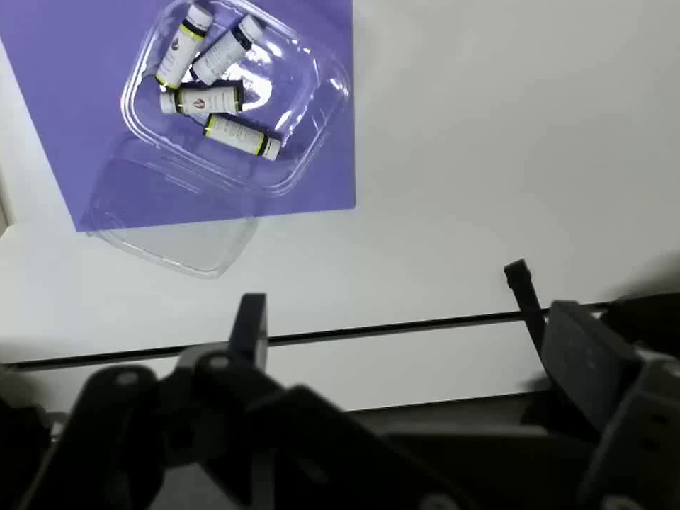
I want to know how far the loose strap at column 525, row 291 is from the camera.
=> Around 73.6 cm.
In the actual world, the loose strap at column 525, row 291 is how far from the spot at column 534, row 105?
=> Around 26.7 cm.
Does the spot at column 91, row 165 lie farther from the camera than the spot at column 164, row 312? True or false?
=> False.
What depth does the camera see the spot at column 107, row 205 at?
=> Close to 57.5 cm.
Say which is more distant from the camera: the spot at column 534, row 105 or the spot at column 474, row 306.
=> The spot at column 474, row 306 sits farther back.
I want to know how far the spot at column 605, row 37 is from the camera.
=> Depth: 55.0 cm.
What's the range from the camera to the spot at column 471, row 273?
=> About 70.7 cm.
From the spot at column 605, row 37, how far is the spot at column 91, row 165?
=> Approximately 55.4 cm.
